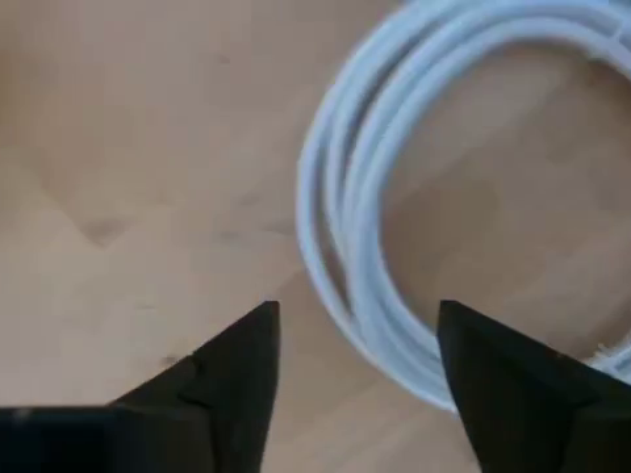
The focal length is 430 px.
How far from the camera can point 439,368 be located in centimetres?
13.0

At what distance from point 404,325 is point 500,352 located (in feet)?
0.173

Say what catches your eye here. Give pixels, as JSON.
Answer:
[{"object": "coiled white cable", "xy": [512, 209]}]

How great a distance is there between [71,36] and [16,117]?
0.102ft

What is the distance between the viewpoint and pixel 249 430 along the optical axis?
7.8cm

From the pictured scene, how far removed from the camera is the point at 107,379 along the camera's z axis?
14.9cm

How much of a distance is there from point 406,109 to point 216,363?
0.082 m

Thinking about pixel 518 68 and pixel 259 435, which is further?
pixel 518 68

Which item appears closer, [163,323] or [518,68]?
[518,68]

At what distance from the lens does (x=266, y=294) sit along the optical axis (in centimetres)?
13.9

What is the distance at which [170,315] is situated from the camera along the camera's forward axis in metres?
0.143

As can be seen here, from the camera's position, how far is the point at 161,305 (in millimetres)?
142

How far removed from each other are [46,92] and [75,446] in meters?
0.128

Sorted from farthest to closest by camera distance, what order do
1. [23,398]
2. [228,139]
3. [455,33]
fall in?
[23,398] > [228,139] > [455,33]

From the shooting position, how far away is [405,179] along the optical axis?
0.129 m

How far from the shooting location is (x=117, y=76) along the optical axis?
5.03 inches

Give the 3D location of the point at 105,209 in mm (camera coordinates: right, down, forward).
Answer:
(-67, -9, 136)

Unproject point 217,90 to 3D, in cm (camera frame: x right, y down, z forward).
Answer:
(-2.9, -4.4, 12.7)
